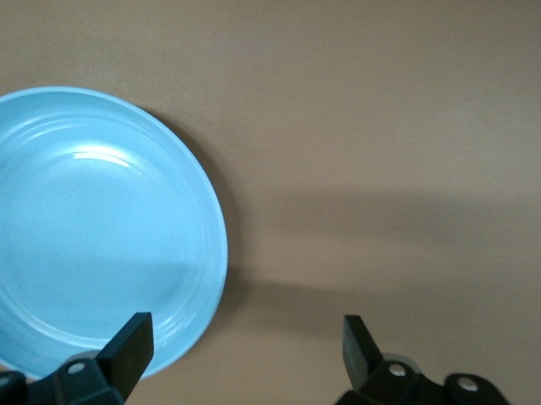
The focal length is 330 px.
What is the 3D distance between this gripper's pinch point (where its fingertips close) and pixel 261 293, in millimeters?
72

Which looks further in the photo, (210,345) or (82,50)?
(210,345)

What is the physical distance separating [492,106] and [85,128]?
266 millimetres

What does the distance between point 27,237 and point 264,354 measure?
188mm

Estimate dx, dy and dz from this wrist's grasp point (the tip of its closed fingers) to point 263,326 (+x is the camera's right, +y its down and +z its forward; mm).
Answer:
(4, 31, 76)

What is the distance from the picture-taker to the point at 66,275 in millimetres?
230

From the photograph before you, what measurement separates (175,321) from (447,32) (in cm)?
26.4

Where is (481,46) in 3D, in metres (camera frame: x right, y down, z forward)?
(0.134, -0.101, 0.208)

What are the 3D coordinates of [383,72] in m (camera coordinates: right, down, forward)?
(0.072, -0.086, 0.211)

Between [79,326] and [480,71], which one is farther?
[79,326]

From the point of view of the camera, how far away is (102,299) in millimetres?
232

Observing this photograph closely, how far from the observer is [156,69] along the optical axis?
0.699 feet

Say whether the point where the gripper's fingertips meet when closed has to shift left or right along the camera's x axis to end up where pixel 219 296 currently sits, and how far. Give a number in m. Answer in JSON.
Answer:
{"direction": "left", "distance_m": 0.024}

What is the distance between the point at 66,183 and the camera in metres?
0.22

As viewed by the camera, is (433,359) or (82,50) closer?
(82,50)

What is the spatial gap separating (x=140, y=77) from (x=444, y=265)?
0.24 m

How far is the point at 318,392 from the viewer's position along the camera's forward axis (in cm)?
24.7

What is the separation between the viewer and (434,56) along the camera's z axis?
0.687ft

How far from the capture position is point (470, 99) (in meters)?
0.21

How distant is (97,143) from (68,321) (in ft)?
0.43

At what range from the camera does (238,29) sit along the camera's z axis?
0.684ft

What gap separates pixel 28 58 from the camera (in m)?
0.21

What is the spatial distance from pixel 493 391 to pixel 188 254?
0.18m

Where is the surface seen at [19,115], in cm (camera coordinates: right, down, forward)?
(-15.8, -5.5, 20.2)

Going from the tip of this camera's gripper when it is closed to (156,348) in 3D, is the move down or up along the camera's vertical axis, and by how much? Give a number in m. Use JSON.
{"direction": "down", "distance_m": 0.043}
